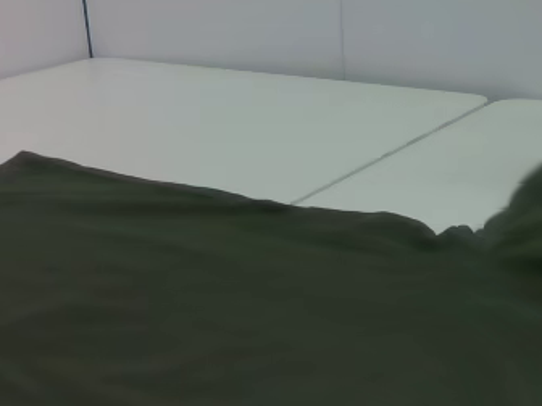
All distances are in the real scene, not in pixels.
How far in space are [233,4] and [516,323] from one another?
0.717 metres

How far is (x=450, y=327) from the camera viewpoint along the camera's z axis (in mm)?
516

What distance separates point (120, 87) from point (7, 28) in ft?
0.584

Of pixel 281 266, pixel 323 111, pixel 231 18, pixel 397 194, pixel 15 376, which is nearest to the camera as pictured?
pixel 15 376

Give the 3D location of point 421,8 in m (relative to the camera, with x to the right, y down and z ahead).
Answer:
(0.157, -0.203, 1.005)

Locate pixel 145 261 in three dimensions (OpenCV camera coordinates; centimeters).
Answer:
(-7.9, 3.7, 63.5)

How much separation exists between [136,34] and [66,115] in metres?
0.268

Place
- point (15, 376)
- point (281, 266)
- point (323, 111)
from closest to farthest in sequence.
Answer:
point (15, 376), point (281, 266), point (323, 111)

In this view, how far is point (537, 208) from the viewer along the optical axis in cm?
66.0

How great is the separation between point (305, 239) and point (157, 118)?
36.2 cm

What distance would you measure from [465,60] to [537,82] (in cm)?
8.1

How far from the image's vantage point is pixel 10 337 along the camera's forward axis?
0.550 m

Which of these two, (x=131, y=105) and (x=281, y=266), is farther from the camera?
(x=131, y=105)

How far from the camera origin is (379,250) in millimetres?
626

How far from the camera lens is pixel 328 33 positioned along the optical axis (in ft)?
3.554

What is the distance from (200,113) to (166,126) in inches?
2.02

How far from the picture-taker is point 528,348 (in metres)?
0.488

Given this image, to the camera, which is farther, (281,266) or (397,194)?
(397,194)

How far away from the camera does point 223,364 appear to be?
1.641ft

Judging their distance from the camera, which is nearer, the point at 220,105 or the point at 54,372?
the point at 54,372

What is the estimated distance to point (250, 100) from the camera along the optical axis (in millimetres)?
1023

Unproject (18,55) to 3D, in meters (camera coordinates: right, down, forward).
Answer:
(-0.303, -0.179, 1.205)

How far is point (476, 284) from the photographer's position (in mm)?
564
